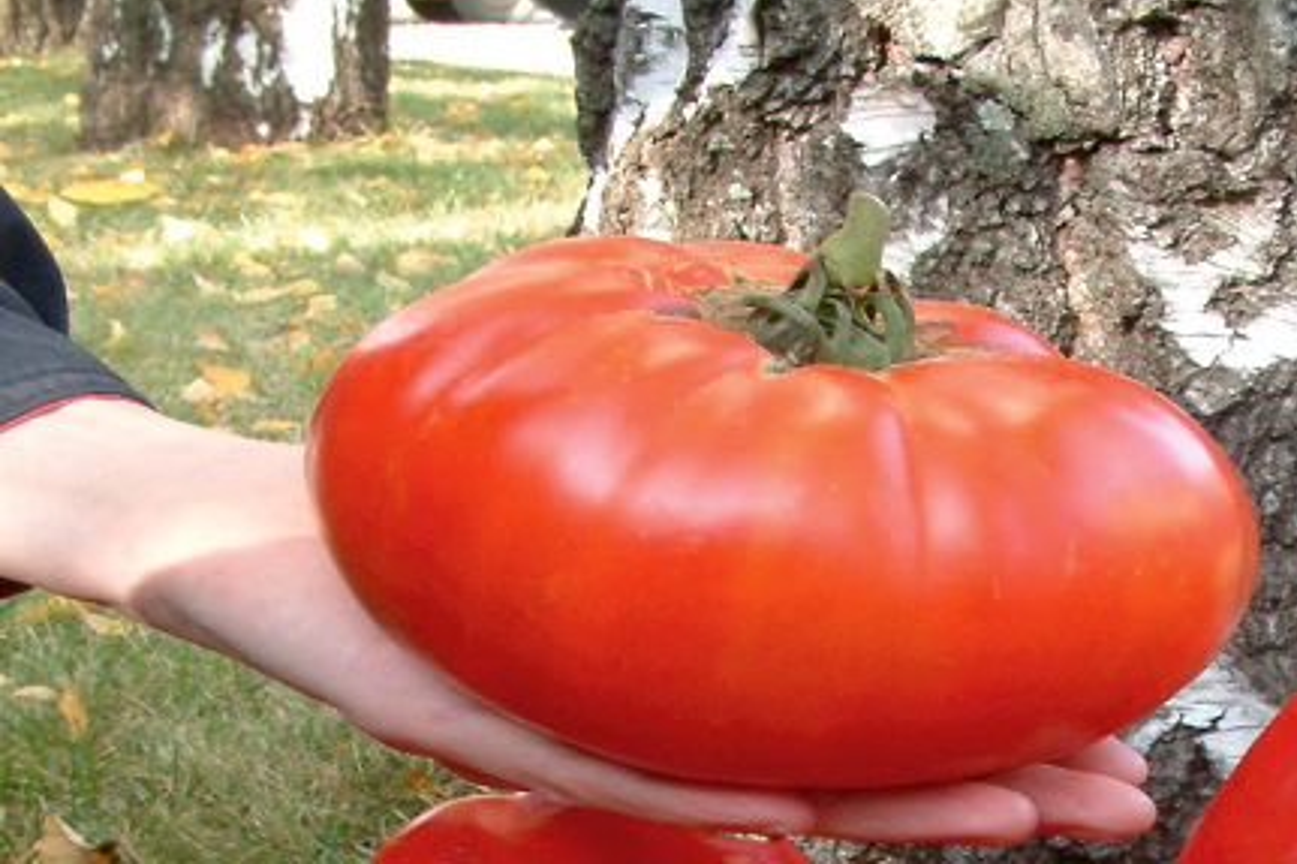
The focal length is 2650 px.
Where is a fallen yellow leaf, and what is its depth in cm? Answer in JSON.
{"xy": [109, 191], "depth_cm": 247.1}
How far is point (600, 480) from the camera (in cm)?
59.8
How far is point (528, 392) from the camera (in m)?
0.614
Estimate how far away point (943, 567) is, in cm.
59.4
